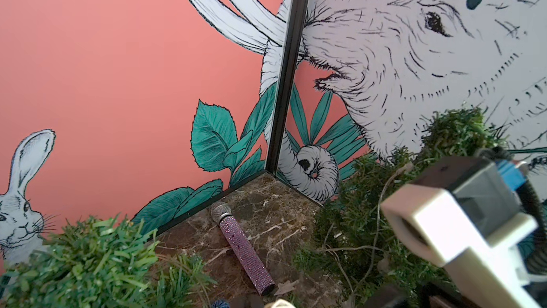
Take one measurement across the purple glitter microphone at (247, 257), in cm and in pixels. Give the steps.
Actual size: about 23.5 cm
Opposite edges: (215, 203), (268, 292)
Size in pixels = sqrt((268 - 215)^2 + (292 - 203)^2) = 104 px
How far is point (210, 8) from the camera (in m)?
0.55
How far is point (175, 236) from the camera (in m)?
0.63
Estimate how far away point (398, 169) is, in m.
0.30
